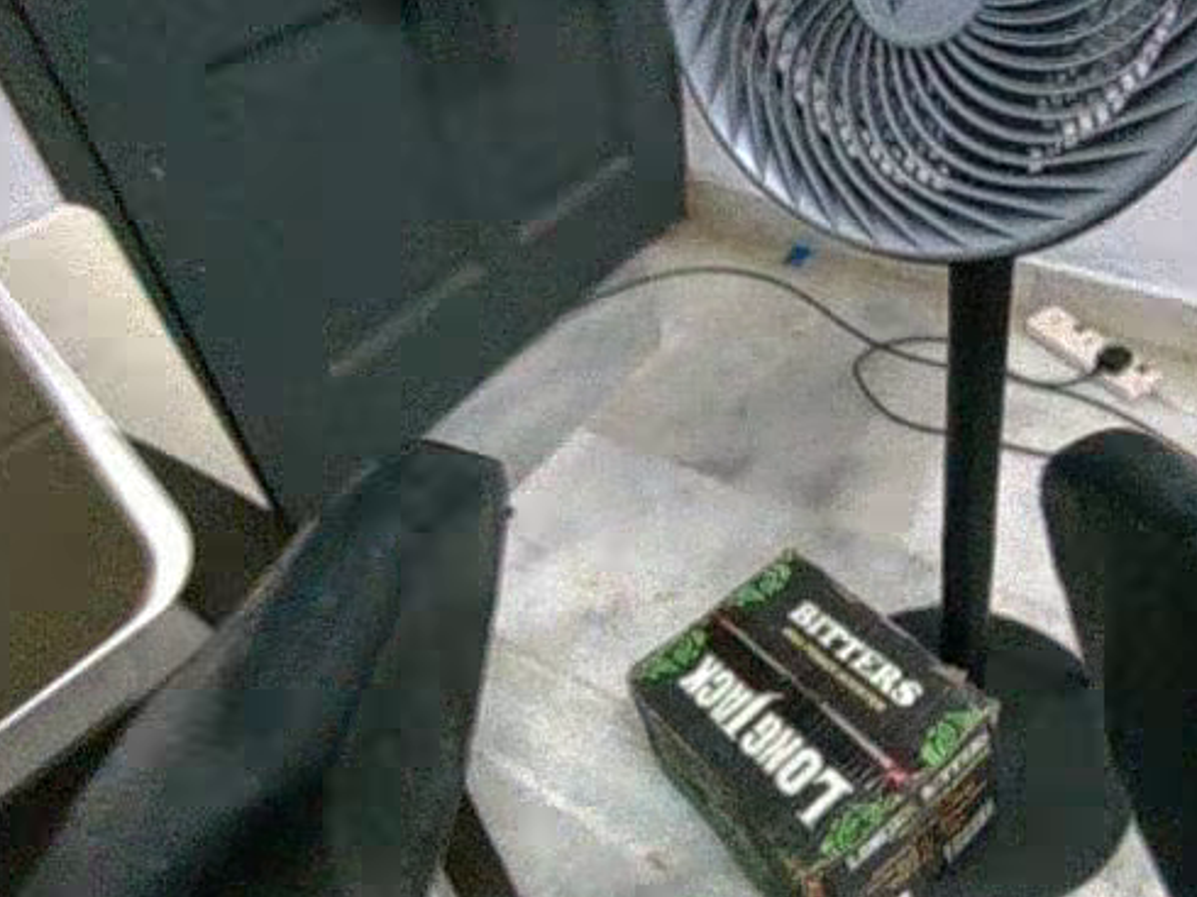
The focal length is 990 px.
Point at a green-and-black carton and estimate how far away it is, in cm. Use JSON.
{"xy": [822, 729], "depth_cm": 71.3}
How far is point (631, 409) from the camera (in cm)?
119.5
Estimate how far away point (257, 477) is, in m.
0.993
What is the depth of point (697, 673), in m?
0.774
